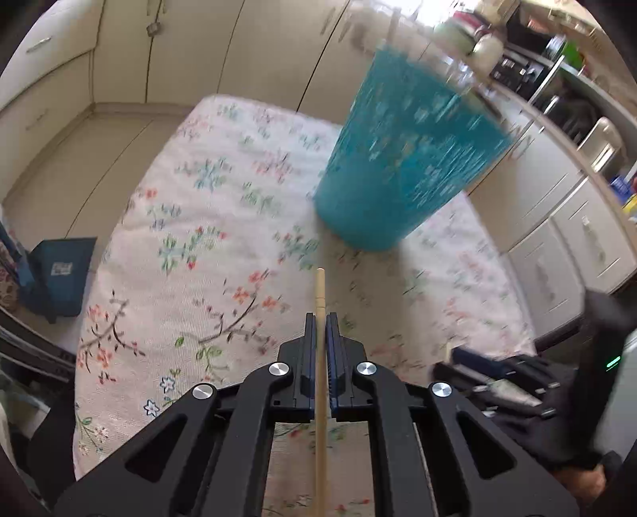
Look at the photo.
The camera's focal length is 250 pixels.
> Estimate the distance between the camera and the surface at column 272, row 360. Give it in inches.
I'd estimate 5.5 inches.
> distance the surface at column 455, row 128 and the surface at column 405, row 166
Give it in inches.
Looks like 1.7 inches.
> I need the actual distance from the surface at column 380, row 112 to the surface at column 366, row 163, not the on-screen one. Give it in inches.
I get 1.5 inches.
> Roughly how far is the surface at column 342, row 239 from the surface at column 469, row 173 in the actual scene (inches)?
My estimate is 4.9 inches.
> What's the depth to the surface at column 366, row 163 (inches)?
That's 6.3 inches.
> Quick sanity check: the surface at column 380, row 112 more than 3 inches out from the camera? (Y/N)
Y
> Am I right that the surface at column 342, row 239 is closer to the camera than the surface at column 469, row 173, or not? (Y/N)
N
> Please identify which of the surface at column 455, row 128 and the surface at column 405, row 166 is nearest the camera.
I'd say the surface at column 455, row 128.
